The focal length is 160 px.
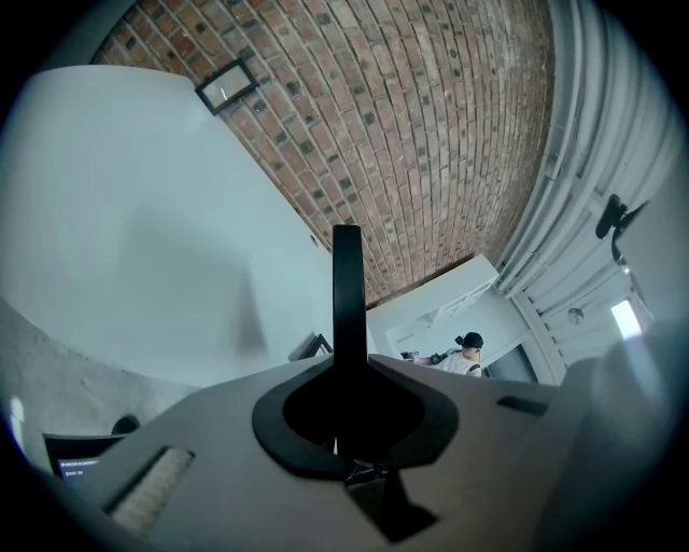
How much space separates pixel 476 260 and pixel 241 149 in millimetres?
1823

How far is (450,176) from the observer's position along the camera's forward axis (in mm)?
681

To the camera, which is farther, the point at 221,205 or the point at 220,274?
the point at 221,205

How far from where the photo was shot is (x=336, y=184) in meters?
0.604

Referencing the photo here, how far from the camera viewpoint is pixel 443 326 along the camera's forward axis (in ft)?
6.958

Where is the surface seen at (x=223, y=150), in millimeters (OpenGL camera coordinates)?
(-303, 302, -283)

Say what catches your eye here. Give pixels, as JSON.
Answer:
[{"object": "person", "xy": [465, 357]}]

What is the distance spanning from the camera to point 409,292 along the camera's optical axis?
1.442 meters

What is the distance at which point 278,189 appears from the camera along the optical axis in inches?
21.60

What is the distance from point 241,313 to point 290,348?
0.344ft

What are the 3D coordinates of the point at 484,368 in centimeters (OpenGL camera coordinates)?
(201.0, -138.3, -175.8)

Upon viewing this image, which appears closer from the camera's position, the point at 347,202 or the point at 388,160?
the point at 388,160

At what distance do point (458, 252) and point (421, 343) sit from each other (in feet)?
4.712

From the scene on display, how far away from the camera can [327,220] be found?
2.379ft

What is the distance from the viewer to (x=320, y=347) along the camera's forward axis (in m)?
0.334

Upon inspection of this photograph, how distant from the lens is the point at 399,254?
1.087 m

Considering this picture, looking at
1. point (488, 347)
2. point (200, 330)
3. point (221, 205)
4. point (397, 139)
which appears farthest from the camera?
point (488, 347)

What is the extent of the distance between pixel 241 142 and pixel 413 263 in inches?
49.09
